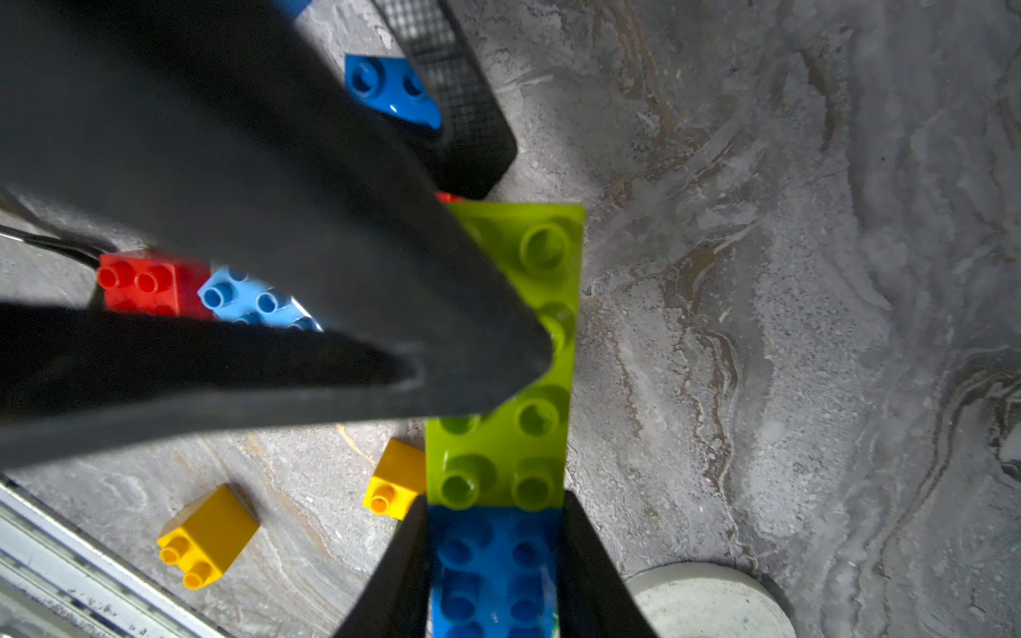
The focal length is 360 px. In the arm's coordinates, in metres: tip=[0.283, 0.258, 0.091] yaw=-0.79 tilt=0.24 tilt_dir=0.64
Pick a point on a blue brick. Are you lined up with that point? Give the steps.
Blue brick: at (492, 574)
Where the gripper would land: (497, 516)
Gap right in the image: about -0.002 m
Gap up in the image: about -0.005 m
Image right, in the arm's axes = (cos(yaw), sin(yaw)) = (cos(-0.79), sin(-0.79)) = (0.704, -0.710)
Image up, in the arm's axes = (-sin(yaw), cos(yaw)) = (0.710, 0.704)
Move = gap right * image right + gap up * image up = -0.002 * (0.704, -0.710) + (-0.005) * (0.710, 0.704) = (-0.005, -0.002) m
Goal = tip + move = (0.283, 0.258) + (-0.005, -0.002) = (0.278, 0.256) m
Length of the move = sqrt((-0.005)^2 + (-0.002)^2) = 0.005 m
Lined up (within 0.02 m)? 0.005 < 0.02, so yes
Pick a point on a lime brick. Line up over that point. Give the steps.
Lime brick: at (544, 249)
Where the gripper would land: (497, 516)
Gap right in the image: about 0.007 m
Gap up in the image: about 0.066 m
Image right, in the arm's axes = (cos(yaw), sin(yaw)) = (cos(-0.79), sin(-0.79)) = (0.704, -0.710)
Image up, in the arm's axes = (-sin(yaw), cos(yaw)) = (0.710, 0.704)
Move = gap right * image right + gap up * image up = 0.007 * (0.704, -0.710) + 0.066 * (0.710, 0.704) = (0.052, 0.041) m
Goal = tip + move = (0.283, 0.258) + (0.052, 0.041) = (0.335, 0.299) m
Length of the move = sqrt(0.052^2 + 0.041^2) = 0.066 m
Lined up before the move (within 0.02 m)? 0.066 >= 0.02, so no
